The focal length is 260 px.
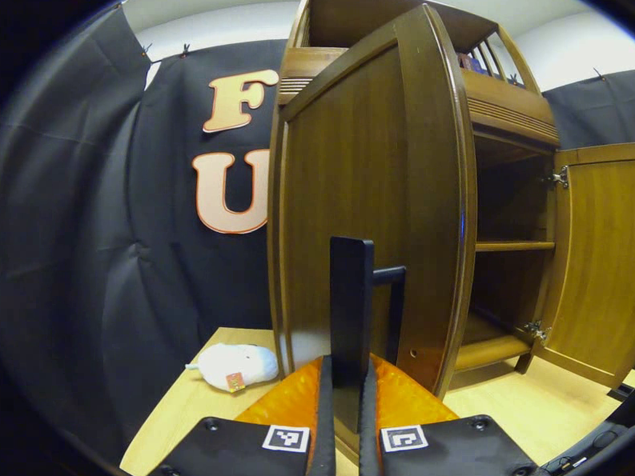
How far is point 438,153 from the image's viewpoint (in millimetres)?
119

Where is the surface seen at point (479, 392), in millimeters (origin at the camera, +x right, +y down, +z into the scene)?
(352, 399, 390)

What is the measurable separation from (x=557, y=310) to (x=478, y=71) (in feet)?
2.648

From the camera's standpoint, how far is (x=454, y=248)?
112mm

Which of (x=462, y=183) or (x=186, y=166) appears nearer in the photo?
(x=462, y=183)

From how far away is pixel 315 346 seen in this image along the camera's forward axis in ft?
0.949

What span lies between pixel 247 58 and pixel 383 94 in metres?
1.063

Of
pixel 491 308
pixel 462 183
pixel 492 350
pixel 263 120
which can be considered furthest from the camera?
pixel 263 120

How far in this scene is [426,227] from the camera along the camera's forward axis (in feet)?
0.424

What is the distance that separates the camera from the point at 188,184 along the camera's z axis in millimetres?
859

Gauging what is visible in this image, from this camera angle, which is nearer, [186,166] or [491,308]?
[491,308]

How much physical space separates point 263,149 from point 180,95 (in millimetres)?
508

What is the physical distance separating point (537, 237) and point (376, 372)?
0.558 m

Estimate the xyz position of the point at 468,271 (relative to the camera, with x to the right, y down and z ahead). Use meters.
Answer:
(0.075, 0.019, 0.111)

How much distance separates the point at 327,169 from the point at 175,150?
2.905ft

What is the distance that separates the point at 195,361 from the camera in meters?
0.588

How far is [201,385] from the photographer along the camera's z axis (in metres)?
0.470

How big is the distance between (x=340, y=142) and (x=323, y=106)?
7.4cm

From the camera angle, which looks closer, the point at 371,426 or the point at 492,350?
the point at 371,426

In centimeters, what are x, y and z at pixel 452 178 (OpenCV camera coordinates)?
(6.7, -3.5, 11.2)

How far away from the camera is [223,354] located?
51.1 cm

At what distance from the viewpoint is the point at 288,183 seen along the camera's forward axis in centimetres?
34.3

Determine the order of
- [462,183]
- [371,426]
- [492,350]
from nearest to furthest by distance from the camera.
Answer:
[371,426], [462,183], [492,350]
